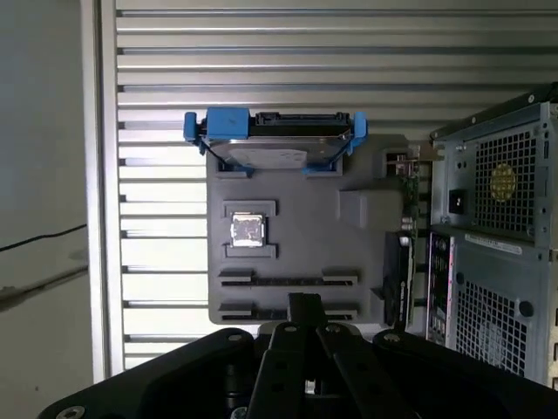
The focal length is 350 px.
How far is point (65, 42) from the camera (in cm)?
116.1
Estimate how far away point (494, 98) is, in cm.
36.9
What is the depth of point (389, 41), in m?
0.366
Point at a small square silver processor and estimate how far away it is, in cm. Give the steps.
Location: (247, 226)
Edge pixels: (230, 230), (264, 230)
Span in the image = 264 - 230 = 34 px
Physical span ≈ 3.5 cm
Distance from the camera = focal length · physical span / span in the image = 350 · 3.5 / 34 = 36.0 cm
